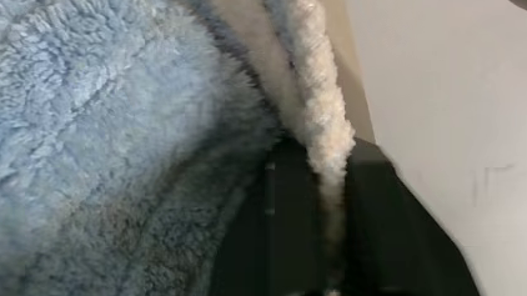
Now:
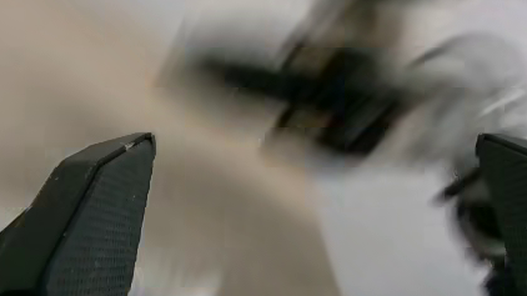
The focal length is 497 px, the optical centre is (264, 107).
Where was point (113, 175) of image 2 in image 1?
on the gripper
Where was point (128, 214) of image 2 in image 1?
on the gripper
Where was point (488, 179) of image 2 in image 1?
on the gripper
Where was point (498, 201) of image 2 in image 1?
on the gripper
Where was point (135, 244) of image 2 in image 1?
on the gripper
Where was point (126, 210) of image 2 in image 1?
on the gripper
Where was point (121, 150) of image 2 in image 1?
on the gripper
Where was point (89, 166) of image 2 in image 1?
on the gripper
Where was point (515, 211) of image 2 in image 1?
on the gripper
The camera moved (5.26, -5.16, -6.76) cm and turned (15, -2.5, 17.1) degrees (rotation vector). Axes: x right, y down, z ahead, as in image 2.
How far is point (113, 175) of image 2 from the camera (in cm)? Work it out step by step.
In image 1: it moves with the camera, so can't triangulate
Depth ≈ 8.0 cm
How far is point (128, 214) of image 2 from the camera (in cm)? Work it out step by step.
In image 1: it moves with the camera, so can't triangulate
Depth ≈ 8.9 cm
